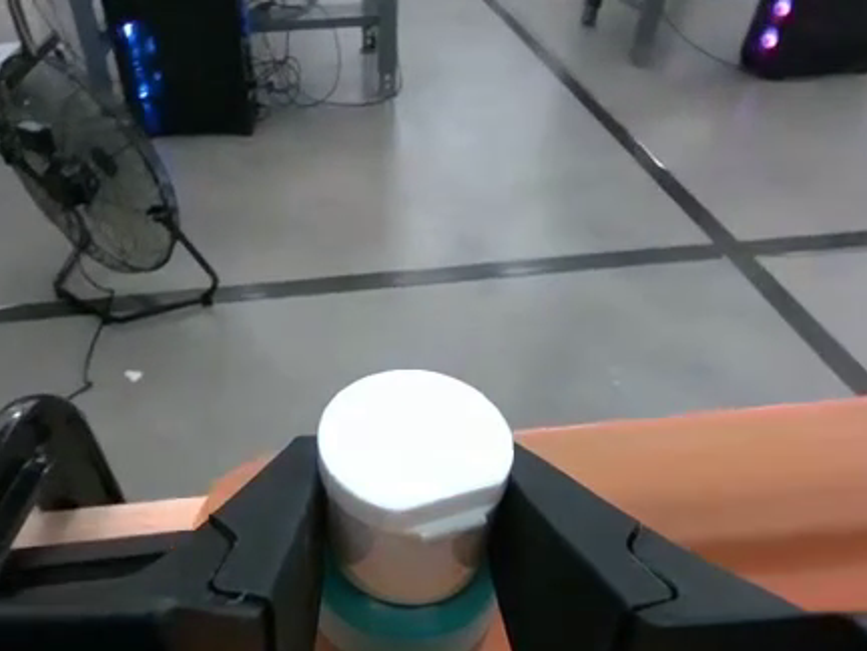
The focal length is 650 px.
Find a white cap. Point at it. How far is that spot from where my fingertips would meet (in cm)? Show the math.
Where the fingertips would meet: at (401, 481), depth: about 11.0 cm
White cap: at (414, 432), depth: about 8.9 cm
Ahead = object depth - fingertip depth = 8.9 - 11.0 = -2.1 cm
Right of the fingertips: about 0.0 cm
Down from the fingertips: about -1.0 cm
Distance = sqrt(ahead^2 + right^2 + down^2) = sqrt((-2.1)^2 + 0.0^2 + (-1.0)^2) = 2.3 cm
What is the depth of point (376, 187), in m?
2.137
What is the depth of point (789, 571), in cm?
18.6
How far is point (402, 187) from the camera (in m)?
2.131
